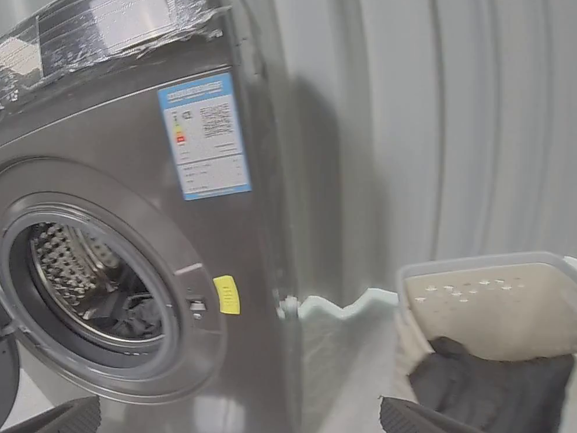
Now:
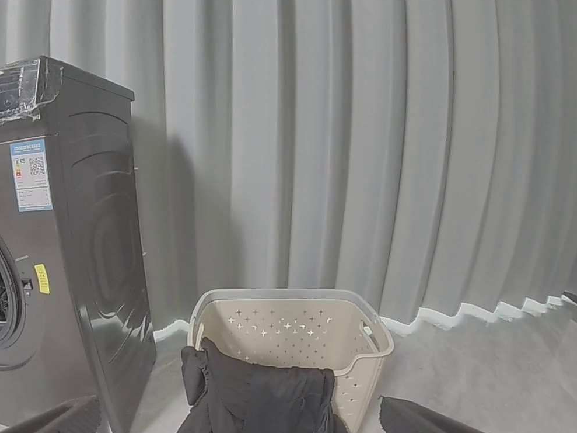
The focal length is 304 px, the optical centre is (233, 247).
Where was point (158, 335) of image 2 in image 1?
[301, 315]
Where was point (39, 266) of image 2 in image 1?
[222, 279]
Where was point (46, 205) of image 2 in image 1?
[238, 184]
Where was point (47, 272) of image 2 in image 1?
[237, 285]
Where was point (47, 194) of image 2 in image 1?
[239, 167]
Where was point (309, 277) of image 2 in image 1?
[466, 235]
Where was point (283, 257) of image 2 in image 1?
[436, 211]
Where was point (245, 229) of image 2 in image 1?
[392, 182]
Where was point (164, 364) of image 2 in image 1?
[313, 350]
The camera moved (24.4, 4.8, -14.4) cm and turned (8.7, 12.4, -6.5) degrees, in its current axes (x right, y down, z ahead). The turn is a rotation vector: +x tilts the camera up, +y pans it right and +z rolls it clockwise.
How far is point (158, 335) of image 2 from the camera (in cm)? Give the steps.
In image 1: (301, 315)
Lens distortion: small
With the camera's turn undone = (301, 315) rotated by (-8.7, -12.4, 6.5) degrees = (225, 367)
Shift in x = 225 - 158 = 67 px
Pixels from centre = 225 - 233 = -8 px
Depth = (focal length × move right - pixels from centre × move ahead) / shift = (304 × 24.4 - (-8) × (-14.4)) / 67 = (7417.6 - 115.2) / 67 = 7302.4 / 67 = 109.0 cm
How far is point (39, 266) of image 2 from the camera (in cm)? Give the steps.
In image 1: (222, 279)
Lens distortion: too large to triangulate
Depth ≈ 47.2 cm
